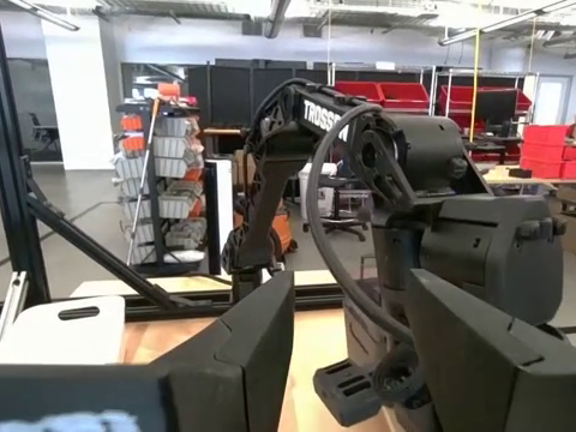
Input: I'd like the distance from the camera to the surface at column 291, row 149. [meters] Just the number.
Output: 0.48
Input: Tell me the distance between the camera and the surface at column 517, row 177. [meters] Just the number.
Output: 2.38
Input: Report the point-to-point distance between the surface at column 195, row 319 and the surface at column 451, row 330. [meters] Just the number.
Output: 0.65
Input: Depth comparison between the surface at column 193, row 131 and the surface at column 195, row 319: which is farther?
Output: surface at column 193, row 131
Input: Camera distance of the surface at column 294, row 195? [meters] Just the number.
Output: 3.71
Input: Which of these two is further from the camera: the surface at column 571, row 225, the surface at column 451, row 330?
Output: surface at column 571, row 225
